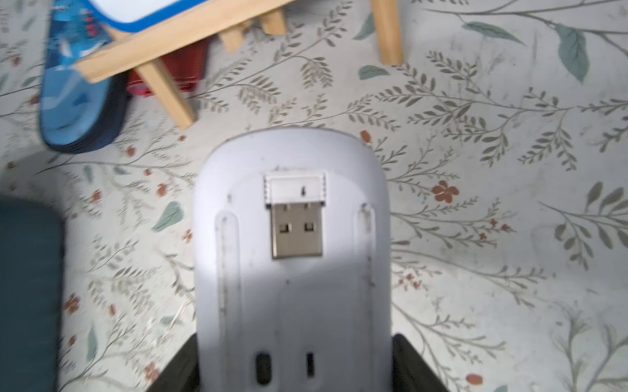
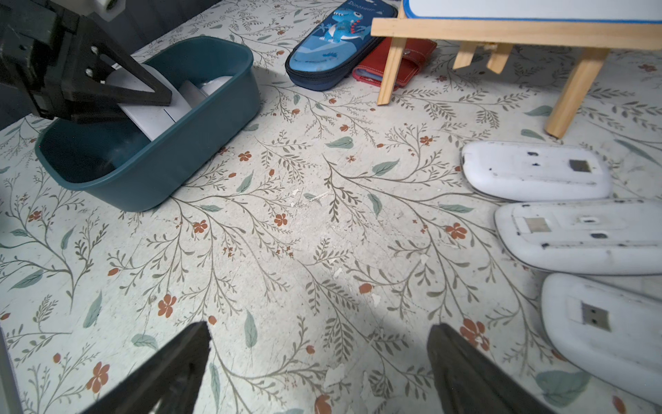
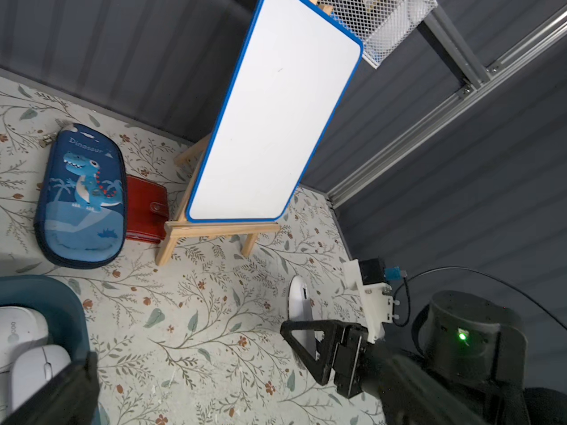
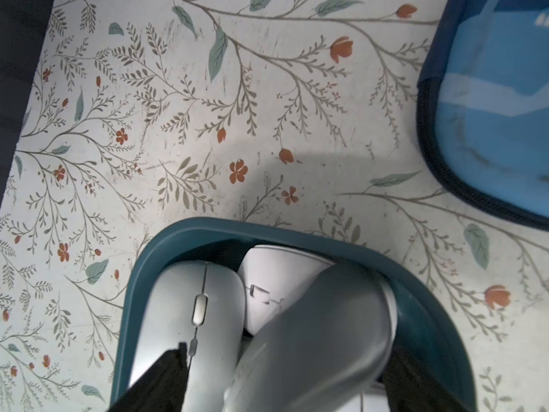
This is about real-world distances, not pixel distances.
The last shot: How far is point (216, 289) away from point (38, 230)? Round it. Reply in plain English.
It's about 26 cm.
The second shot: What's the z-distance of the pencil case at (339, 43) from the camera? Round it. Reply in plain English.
It's 34 cm away.
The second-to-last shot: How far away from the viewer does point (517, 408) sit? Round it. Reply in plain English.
29 cm, roughly.
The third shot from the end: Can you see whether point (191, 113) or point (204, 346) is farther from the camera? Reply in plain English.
Point (191, 113) is the farther one.
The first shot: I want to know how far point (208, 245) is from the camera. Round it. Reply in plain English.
Around 6 cm.
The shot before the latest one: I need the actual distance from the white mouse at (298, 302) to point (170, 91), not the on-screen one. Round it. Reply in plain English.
That's roughly 44 cm.
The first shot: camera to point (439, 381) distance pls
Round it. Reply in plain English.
About 7 cm from the camera.
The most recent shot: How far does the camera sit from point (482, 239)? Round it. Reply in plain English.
Somewhere near 14 cm.
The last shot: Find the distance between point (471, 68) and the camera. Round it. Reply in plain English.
It's about 12 cm away.
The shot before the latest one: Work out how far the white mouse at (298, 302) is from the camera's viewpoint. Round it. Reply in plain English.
It's roughly 40 cm from the lens.
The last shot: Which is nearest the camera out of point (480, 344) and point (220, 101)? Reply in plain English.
Point (480, 344) is the nearer one.
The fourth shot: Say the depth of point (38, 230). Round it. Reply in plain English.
About 29 cm.
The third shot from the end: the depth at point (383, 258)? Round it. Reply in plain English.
It's roughly 20 cm from the lens.
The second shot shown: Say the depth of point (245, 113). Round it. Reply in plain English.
Its depth is about 31 cm.
